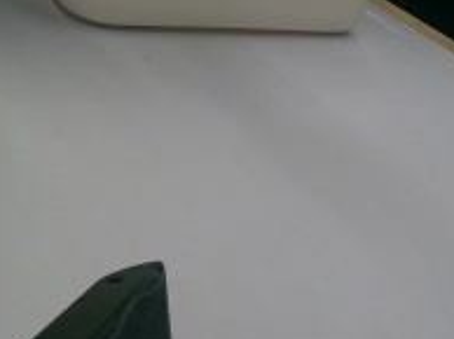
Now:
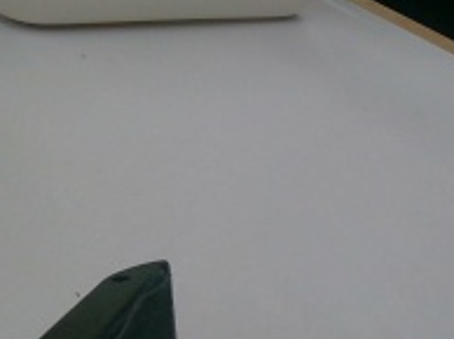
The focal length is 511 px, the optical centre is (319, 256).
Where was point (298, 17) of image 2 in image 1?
[350, 33]
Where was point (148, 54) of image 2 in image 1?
[208, 61]
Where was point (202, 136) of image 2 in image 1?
[259, 146]
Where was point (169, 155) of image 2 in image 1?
[229, 162]
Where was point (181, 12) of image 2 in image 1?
[240, 22]
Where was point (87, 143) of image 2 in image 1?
[152, 144]
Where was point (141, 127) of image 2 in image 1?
[202, 132]
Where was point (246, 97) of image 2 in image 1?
[300, 109]
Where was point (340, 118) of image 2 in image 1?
[389, 137]
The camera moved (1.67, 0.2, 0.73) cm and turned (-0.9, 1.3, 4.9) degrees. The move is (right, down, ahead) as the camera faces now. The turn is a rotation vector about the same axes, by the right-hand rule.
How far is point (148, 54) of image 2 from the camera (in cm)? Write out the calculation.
In image 1: (208, 61)
Lens distortion: small
Corrected for the turn = (208, 61) rotated by (0.9, -1.3, -4.9) degrees = (178, 61)
Parallax in x = 178 - 148 = 30 px
Pixels from centre = 178 - 319 = -141 px
Depth = (focal length * move right - pixels from centre * move ahead) / parallax = (511 * 1.67 - (-141) * 0.73) / 30 = (853.37 - (-102.93)) / 30 = 956.3 / 30 = 31.9 cm
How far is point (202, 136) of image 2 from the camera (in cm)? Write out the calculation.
In image 1: (259, 146)
Lens distortion: small
Corrected for the turn = (259, 146) rotated by (0.9, -1.3, -4.9) degrees = (237, 143)
Parallax in x = 237 - 202 = 35 px
Pixels from centre = 237 - 319 = -82 px
Depth = (focal length * move right - pixels from centre * move ahead) / parallax = (511 * 1.67 - (-82) * 0.73) / 35 = (853.37 - (-59.86)) / 35 = 913.23 / 35 = 26.1 cm
